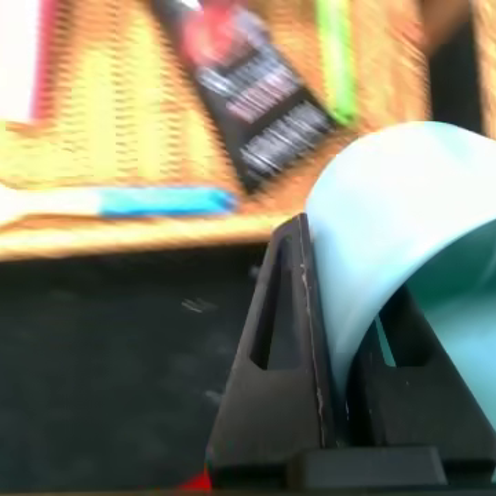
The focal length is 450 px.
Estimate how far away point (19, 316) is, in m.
0.254
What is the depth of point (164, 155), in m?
0.270
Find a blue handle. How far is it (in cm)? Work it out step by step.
Location: (174, 200)
Endpoints: (101, 202), (234, 202)
Span in the image = 234 − 101 = 133 px
True span ≈ 7.4 cm
Depth = focal length × true span / span in the image = 450 × 7.4 / 133 = 25.0 cm
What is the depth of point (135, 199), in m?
0.246
